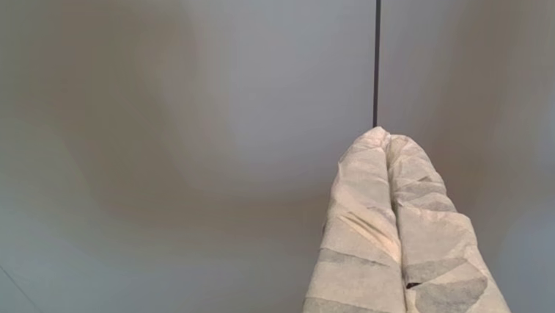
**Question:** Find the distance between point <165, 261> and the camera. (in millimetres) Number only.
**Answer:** 635

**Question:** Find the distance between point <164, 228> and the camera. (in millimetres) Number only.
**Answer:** 594

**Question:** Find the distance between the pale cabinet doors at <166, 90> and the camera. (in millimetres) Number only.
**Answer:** 468

